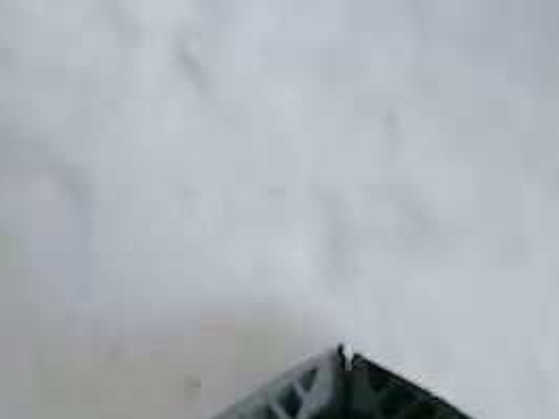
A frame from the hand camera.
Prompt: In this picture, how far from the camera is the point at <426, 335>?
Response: I'd say 14.0 centimeters.

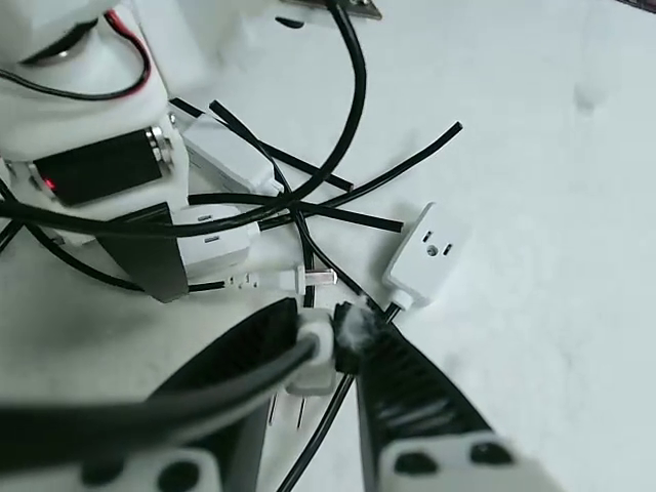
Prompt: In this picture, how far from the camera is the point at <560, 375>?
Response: I'd say 23.5 centimeters.

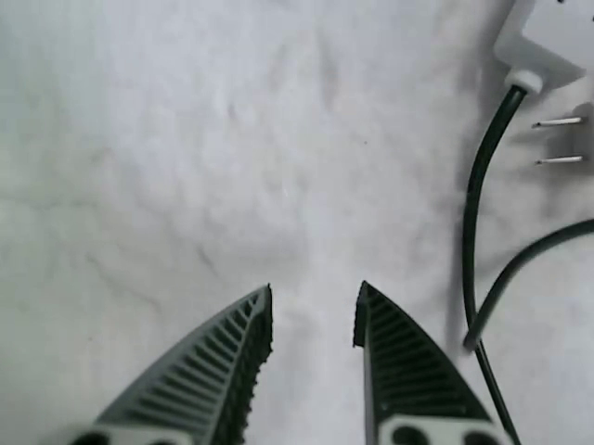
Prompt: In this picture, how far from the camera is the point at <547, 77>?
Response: I'd say 13.4 centimeters.

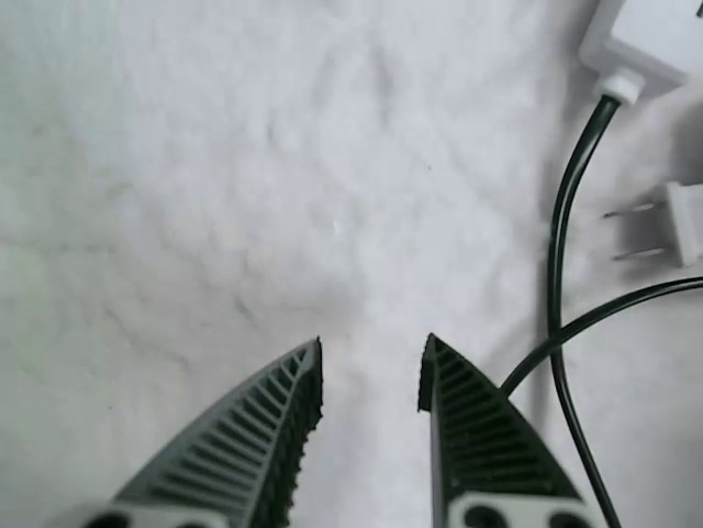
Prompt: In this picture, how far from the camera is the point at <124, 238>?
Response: I'd say 15.9 centimeters.

